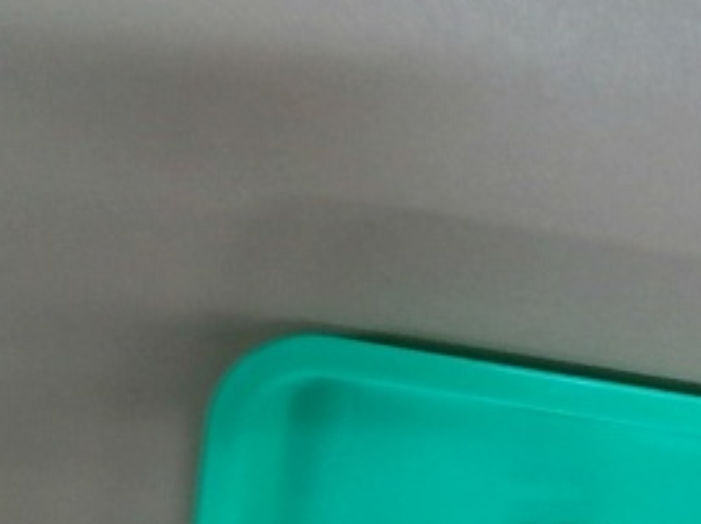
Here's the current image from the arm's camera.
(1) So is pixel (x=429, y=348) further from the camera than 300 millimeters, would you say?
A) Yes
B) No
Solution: A) Yes
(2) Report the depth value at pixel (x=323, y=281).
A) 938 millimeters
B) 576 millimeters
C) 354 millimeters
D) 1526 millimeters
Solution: C) 354 millimeters
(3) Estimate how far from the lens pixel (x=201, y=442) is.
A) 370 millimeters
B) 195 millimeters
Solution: A) 370 millimeters
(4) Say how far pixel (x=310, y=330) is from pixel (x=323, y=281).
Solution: 18 millimeters
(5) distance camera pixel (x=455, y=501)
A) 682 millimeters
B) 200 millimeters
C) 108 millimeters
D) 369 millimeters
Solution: D) 369 millimeters
